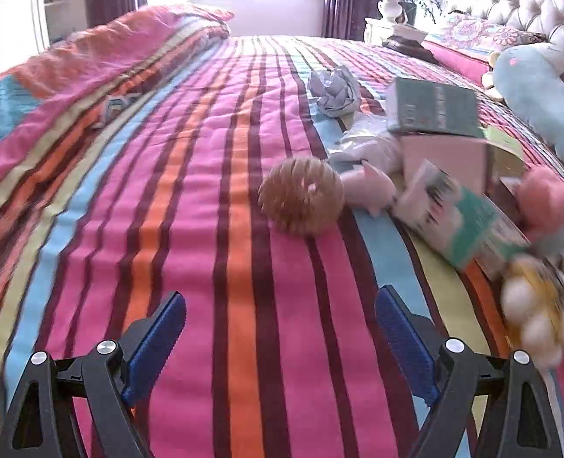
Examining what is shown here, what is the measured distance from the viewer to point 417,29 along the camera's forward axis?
1.078 metres

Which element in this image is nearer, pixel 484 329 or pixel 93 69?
pixel 484 329

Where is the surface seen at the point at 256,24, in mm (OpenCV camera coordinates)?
(-248, -1991, 2014)

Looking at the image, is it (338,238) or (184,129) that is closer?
(338,238)

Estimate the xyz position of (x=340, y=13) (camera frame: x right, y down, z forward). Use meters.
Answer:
(0.553, -2.000, 1.821)

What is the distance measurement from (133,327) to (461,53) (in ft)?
4.411

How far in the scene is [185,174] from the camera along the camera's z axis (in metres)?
0.236

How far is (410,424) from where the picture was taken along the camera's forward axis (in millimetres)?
100

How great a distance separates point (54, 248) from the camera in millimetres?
170

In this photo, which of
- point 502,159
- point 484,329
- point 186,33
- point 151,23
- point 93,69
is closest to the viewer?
point 484,329

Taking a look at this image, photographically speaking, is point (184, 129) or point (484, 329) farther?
point (184, 129)

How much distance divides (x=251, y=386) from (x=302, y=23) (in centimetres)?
283.1

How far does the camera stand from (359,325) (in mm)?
144

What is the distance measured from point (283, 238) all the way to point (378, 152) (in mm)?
119

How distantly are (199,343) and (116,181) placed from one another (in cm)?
19.2

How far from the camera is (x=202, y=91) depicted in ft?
1.314

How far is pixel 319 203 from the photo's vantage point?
176mm

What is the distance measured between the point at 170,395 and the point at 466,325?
18.5cm

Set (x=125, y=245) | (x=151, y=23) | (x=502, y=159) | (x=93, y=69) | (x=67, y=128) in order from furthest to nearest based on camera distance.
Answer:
(x=151, y=23) > (x=93, y=69) > (x=67, y=128) > (x=502, y=159) > (x=125, y=245)

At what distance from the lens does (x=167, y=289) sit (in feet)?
0.511

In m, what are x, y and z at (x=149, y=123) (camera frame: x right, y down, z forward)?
(-0.187, -0.149, 0.321)

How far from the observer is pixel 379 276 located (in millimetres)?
167

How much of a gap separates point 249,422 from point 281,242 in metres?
0.118
